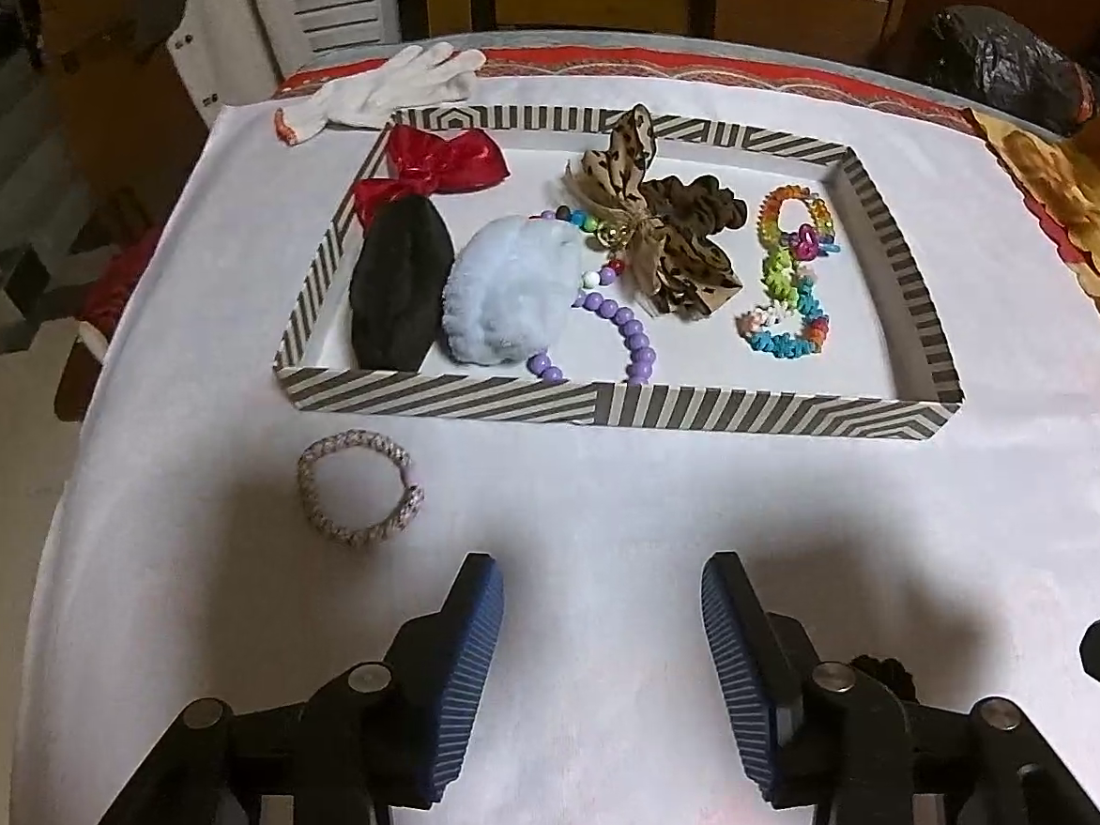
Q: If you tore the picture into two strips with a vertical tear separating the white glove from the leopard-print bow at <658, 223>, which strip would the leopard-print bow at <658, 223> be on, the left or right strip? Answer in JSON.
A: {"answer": "right"}
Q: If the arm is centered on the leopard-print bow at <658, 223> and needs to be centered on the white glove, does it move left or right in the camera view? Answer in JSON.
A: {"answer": "left"}
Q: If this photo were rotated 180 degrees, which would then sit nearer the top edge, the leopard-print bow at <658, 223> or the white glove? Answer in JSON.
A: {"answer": "the leopard-print bow"}
